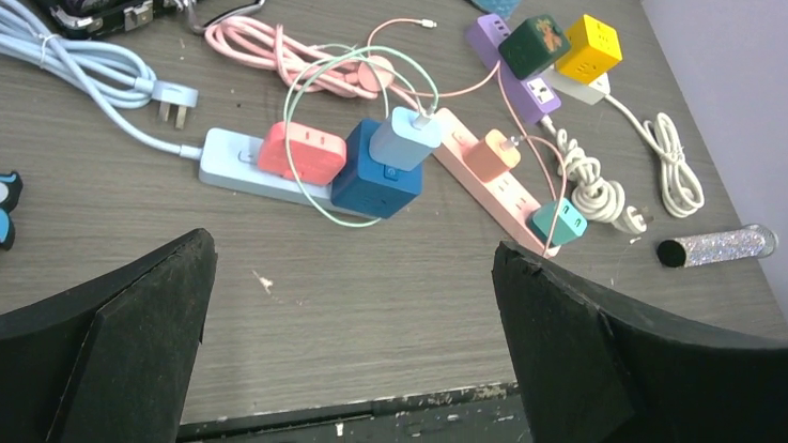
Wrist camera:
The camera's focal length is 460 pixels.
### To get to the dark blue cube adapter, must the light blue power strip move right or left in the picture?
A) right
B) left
A) right

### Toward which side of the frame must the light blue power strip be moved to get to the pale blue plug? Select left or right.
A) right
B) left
A) right

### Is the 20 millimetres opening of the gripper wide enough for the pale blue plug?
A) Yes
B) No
B) No

